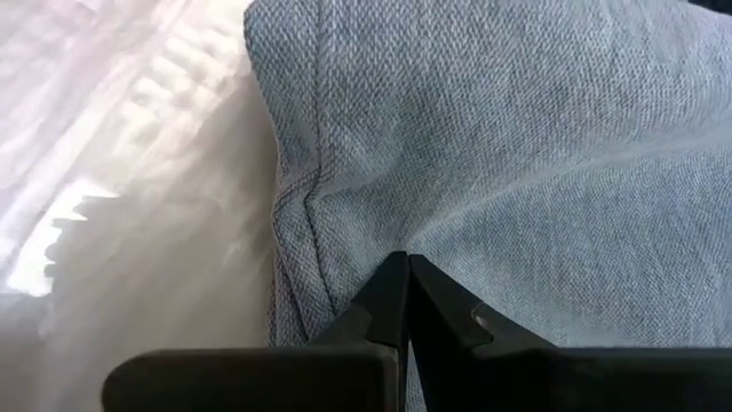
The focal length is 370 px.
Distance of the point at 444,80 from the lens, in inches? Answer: approx. 3.5 in
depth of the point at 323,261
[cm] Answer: approx. 9.3 cm
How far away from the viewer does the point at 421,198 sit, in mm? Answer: approx. 103 mm
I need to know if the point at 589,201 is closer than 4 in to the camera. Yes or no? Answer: no
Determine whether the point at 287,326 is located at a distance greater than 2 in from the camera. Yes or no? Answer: yes
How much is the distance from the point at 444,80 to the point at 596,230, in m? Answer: approx. 0.079 m
